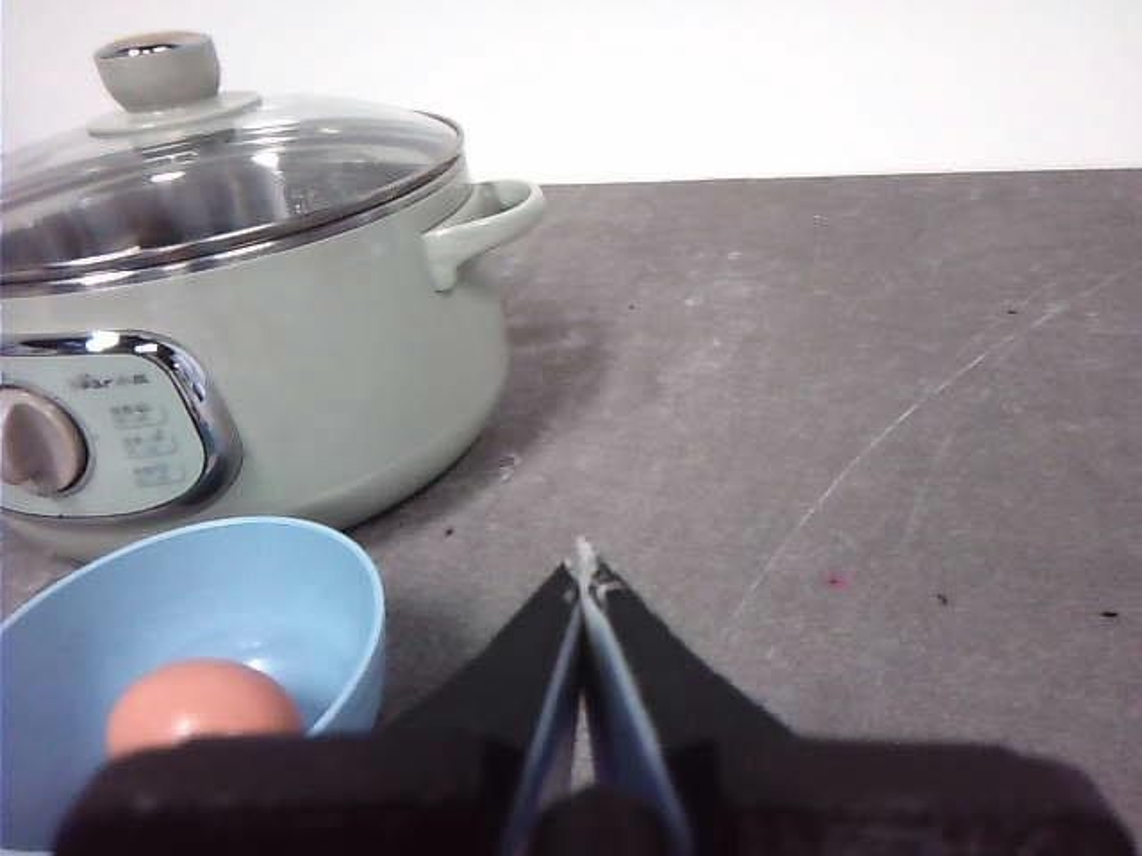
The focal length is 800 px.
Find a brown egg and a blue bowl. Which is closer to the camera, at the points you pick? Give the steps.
Brown egg: at (200, 696), depth ≈ 23.4 cm
Blue bowl: at (279, 596), depth ≈ 28.2 cm
Compare the depths: 23.4 < 28.2
Closer to the camera: brown egg
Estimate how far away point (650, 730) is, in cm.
8.0
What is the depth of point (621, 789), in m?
0.09
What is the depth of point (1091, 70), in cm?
64.0
